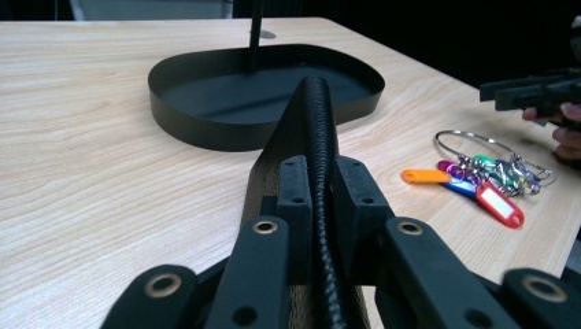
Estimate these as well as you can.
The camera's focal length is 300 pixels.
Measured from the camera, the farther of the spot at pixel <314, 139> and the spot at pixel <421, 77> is the spot at pixel <421, 77>.
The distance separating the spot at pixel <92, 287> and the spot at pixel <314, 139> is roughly 0.142 metres.
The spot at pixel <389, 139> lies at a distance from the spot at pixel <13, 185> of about 0.332 metres.
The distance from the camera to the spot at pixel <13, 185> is 0.195 metres.
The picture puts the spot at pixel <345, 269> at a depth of 0.082 metres.
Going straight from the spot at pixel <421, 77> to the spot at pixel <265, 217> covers 0.534 metres.
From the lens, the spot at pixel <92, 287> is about 0.158 metres away.
